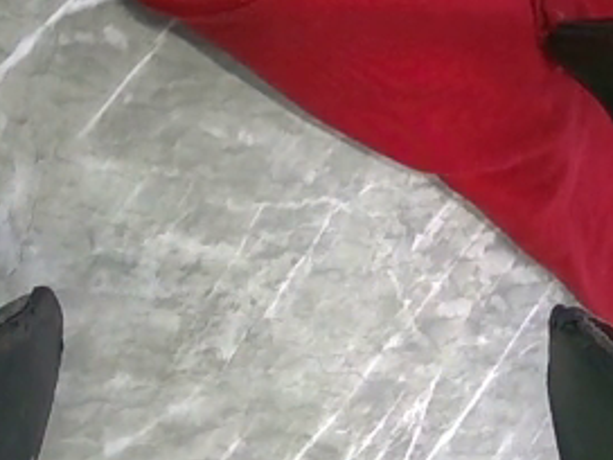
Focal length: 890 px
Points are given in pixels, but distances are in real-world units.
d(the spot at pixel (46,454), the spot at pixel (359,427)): 14.8 cm
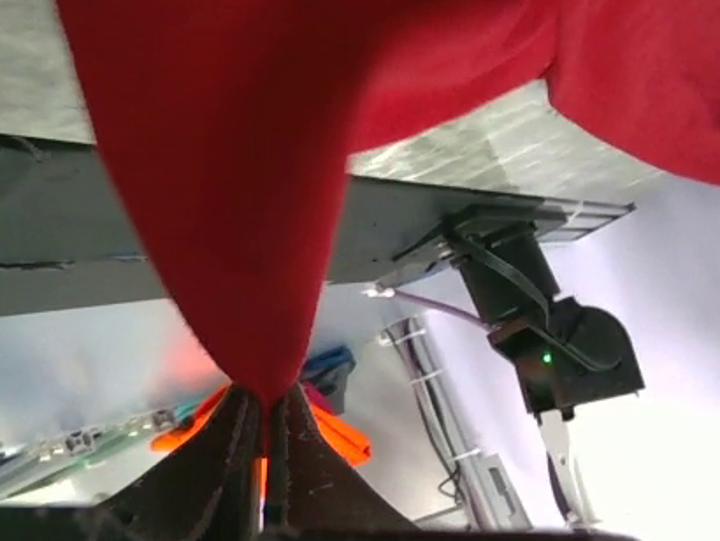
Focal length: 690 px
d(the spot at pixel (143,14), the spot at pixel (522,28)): 12.6 cm
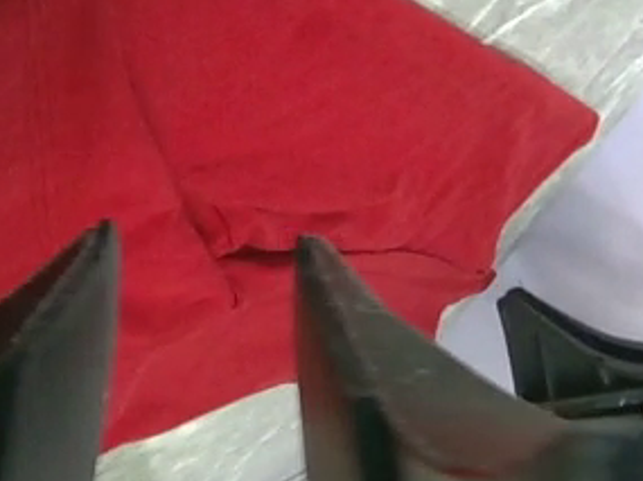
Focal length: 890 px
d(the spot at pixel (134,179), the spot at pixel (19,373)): 17.7 cm
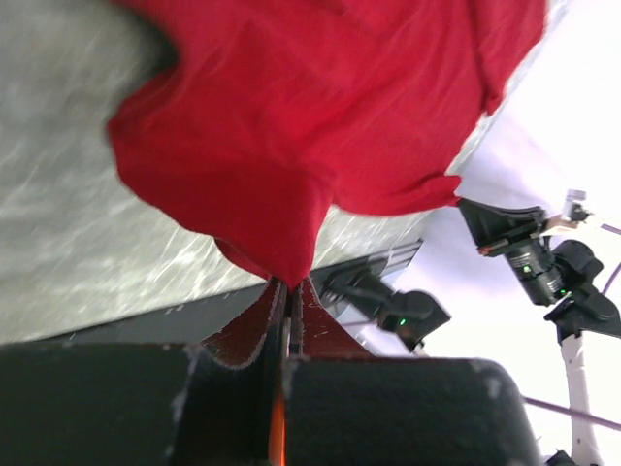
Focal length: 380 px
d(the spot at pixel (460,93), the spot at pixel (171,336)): 43.8 cm
